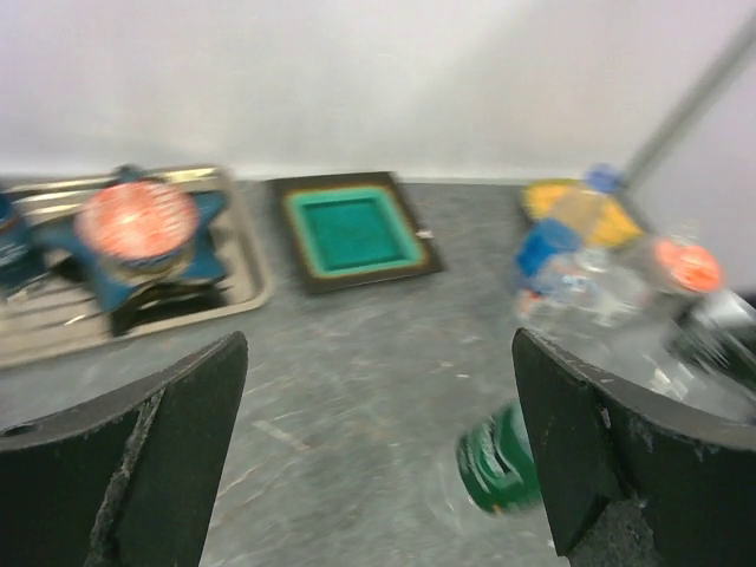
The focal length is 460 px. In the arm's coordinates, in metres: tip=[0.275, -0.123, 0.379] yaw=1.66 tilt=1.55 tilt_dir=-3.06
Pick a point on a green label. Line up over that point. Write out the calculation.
Green label: at (494, 457)
Going straight down, the gripper lands at: (289, 543)
Error right in the image: about 0.100 m
Error up in the image: about 0.011 m
Image right, in the arm's axes = (cos(yaw), sin(yaw)) = (cos(1.66), sin(1.66)) = (-0.089, 0.996)
Image up, in the arm's axes = (-sin(yaw), cos(yaw)) = (-0.996, -0.089)
Move = error right * image right + error up * image up = 0.100 * (-0.089, 0.996) + 0.011 * (-0.996, -0.089) = (-0.020, 0.099) m
Target = tip + move = (0.275, -0.123) + (-0.020, 0.099) = (0.255, -0.024) m
Length of the move = sqrt((-0.020)^2 + 0.099^2) = 0.101 m
Lined up before moving (within 0.02 m)? 0.101 >= 0.02, so no
